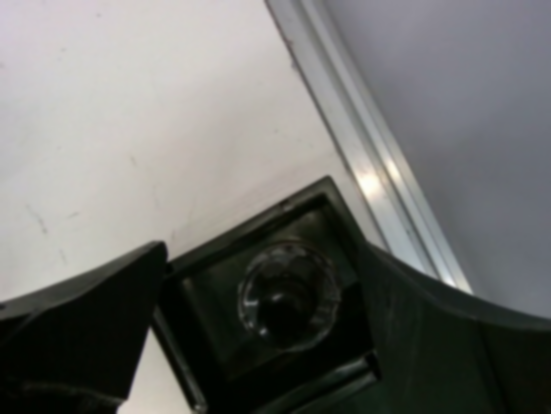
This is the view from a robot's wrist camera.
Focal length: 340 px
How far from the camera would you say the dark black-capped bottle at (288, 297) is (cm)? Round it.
16 cm
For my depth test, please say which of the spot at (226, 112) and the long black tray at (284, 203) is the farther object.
the spot at (226, 112)
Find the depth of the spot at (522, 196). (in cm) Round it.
20 cm
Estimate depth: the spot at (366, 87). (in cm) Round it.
33 cm
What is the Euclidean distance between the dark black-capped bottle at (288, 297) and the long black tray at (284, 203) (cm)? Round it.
8 cm
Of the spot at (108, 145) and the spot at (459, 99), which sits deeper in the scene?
the spot at (108, 145)
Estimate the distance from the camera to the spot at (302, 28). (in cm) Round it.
32 cm
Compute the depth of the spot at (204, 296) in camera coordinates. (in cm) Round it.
30 cm
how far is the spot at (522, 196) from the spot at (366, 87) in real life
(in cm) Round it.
18 cm
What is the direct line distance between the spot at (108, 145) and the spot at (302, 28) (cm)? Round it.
22 cm
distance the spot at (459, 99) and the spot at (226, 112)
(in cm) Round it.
19 cm
